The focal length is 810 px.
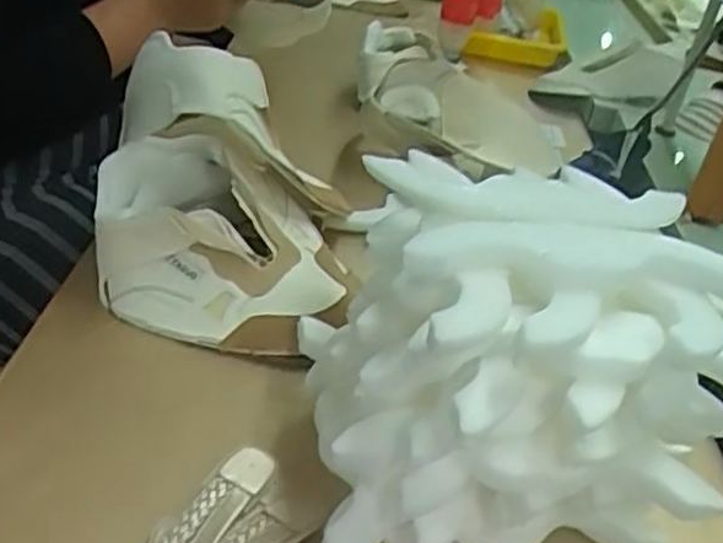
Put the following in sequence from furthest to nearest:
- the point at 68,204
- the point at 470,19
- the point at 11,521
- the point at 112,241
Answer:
1. the point at 470,19
2. the point at 68,204
3. the point at 112,241
4. the point at 11,521

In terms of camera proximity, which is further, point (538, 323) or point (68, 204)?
point (68, 204)

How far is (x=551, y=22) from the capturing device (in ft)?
4.197

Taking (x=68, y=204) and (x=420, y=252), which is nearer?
(x=420, y=252)

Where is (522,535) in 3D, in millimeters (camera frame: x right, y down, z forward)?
(94, 153, 464)

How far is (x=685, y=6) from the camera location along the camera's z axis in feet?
4.575

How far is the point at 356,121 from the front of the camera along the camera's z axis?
0.914 metres

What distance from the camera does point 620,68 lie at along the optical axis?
1.125 metres

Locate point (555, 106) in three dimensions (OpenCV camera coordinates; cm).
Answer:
(26.9, -22.9, 111.9)

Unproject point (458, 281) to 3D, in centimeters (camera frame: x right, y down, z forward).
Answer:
(5.2, 0.6, 42.9)

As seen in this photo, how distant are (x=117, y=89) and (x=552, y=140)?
51.9 cm

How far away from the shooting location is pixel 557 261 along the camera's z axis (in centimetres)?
44.4

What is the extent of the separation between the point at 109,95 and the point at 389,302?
536 millimetres

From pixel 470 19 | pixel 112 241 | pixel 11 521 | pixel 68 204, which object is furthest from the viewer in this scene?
pixel 470 19

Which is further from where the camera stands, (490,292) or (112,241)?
(112,241)

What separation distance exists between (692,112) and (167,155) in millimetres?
710

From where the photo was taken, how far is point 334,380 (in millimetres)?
508

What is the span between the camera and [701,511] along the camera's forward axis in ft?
1.436

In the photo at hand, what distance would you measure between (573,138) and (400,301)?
2.423ft

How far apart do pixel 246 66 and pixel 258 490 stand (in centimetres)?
33.7

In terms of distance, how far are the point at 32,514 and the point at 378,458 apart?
209 mm

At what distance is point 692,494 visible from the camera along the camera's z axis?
440mm

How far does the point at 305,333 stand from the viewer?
574 millimetres
